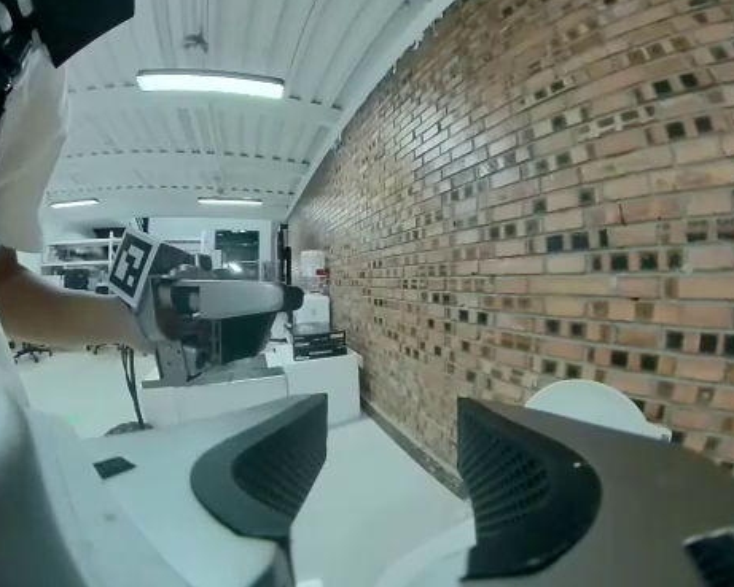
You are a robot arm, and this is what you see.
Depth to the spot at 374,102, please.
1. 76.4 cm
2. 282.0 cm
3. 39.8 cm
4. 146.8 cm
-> 4
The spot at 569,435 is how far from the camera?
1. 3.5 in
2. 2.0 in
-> 2
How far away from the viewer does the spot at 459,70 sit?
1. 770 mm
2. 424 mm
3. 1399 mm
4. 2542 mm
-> 1
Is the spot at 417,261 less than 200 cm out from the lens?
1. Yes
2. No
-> 1
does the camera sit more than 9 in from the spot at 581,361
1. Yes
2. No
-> 1
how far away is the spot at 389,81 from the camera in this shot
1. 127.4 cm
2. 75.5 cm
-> 1
